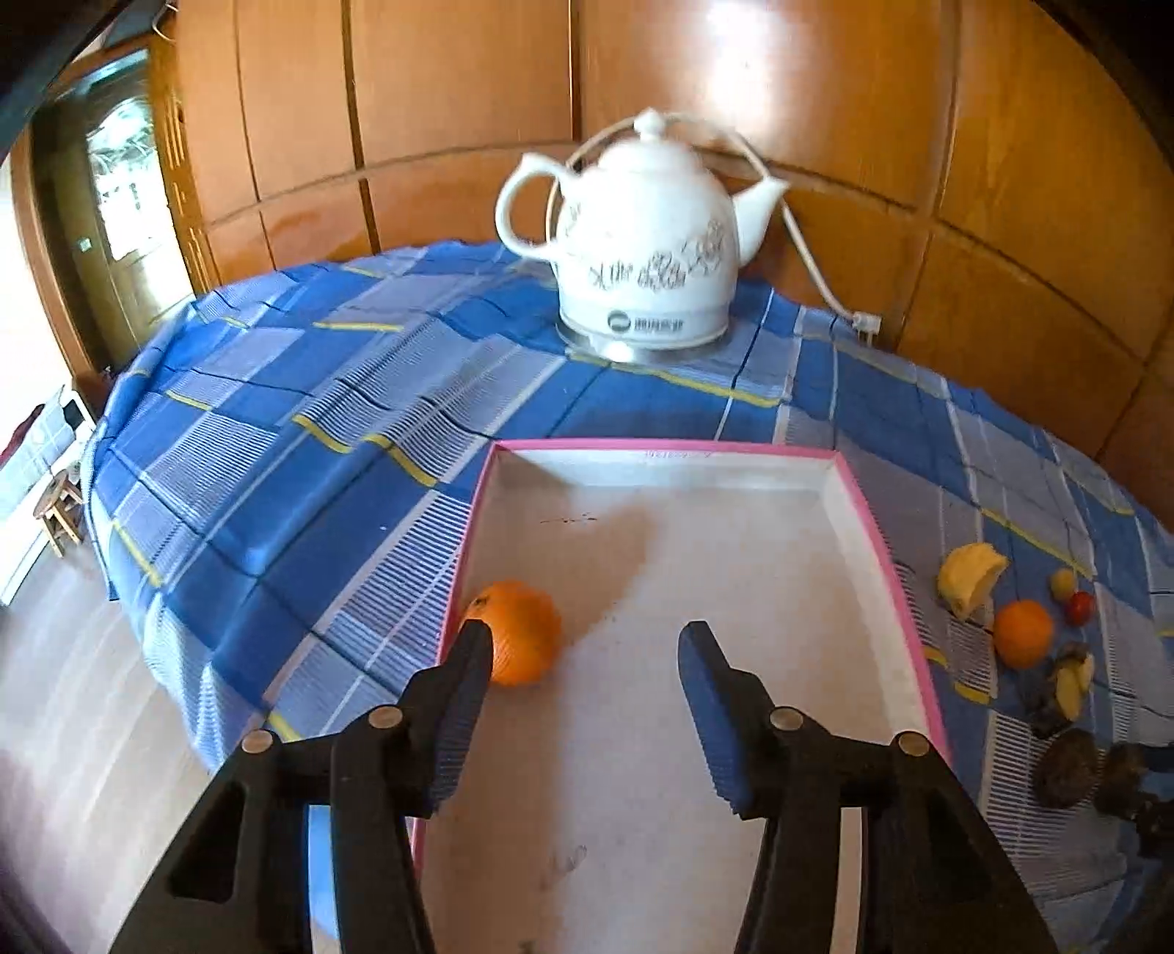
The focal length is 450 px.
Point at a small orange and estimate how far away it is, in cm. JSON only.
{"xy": [522, 632], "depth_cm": 15.8}
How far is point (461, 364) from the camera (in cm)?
31.8
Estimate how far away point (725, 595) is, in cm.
19.5
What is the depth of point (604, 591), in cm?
19.9
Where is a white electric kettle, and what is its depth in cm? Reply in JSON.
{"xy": [646, 250], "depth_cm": 27.0}
